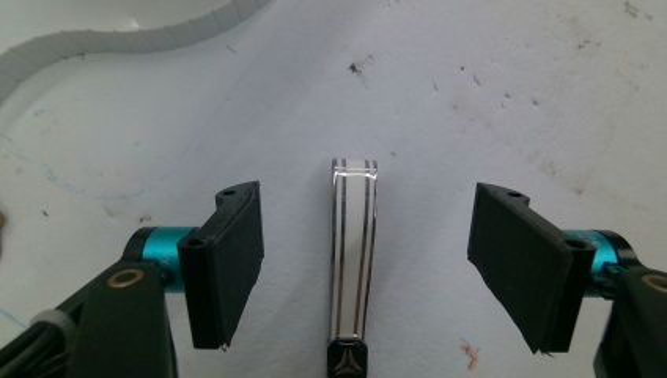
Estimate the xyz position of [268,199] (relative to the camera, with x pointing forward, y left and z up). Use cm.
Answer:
(14.9, 2.9, -0.4)

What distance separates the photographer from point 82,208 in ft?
0.469

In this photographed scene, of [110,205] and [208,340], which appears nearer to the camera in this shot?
[208,340]

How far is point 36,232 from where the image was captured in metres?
0.141

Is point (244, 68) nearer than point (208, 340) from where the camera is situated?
No

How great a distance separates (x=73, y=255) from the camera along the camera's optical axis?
141 mm

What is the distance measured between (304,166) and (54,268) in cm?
11.1

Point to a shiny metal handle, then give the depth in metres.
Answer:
[353, 243], 0.131 metres

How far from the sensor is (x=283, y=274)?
145mm

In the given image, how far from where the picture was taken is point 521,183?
15.8 centimetres

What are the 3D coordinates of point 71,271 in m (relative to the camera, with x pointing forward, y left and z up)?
(0.140, 0.108, -0.034)

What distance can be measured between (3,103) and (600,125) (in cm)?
27.1

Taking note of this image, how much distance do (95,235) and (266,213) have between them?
7.2cm

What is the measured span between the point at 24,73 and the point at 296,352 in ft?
0.543

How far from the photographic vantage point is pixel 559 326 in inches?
2.70

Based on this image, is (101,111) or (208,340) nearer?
(208,340)

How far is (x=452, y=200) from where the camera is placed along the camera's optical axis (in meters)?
0.154

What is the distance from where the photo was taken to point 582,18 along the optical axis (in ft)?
0.558
